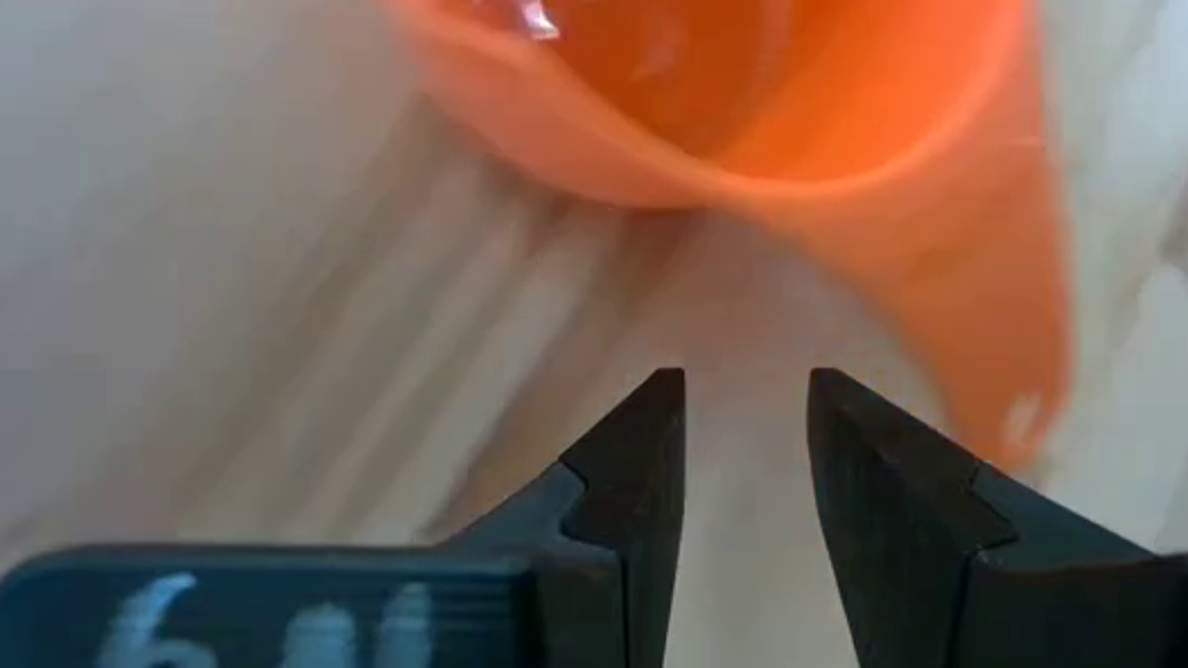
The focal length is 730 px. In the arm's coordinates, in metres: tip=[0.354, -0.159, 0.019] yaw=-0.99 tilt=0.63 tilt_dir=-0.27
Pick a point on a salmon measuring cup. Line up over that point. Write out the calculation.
Salmon measuring cup: pixel (712, 34)
Spot straight below the gripper: (669, 387)
Error right in the picture: about 0.005 m
Error up in the picture: about 0.065 m
Picture right, in the arm's axes = (cos(yaw), sin(yaw)) = (cos(-0.99), sin(-0.99)) = (0.549, -0.836)
Picture up, in the arm's axes = (-sin(yaw), cos(yaw)) = (0.836, 0.549)
Move = error right * picture right + error up * picture up = 0.005 * (0.549, -0.836) + 0.065 * (0.836, 0.549) = (0.057, 0.032) m
Target = tip + move = (0.354, -0.159) + (0.057, 0.032) = (0.411, -0.127) m
Length of the move = sqrt(0.057^2 + 0.032^2) = 0.065 m
Lined up to begin with (within 0.02 m)? 0.065 >= 0.02, so no
